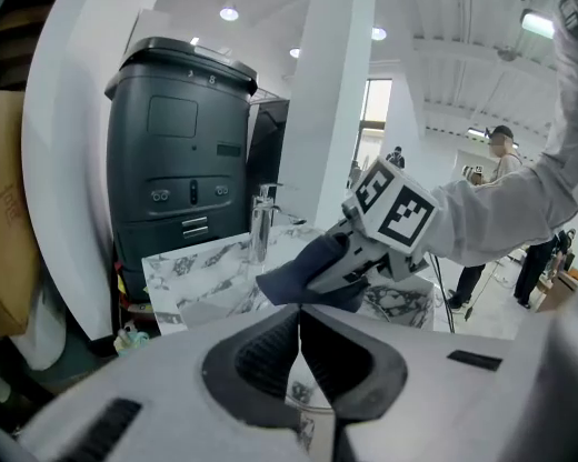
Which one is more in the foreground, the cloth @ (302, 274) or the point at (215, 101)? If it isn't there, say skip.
The cloth @ (302, 274)
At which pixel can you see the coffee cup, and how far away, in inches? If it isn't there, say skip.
skip
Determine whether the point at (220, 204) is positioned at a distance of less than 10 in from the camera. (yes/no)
No
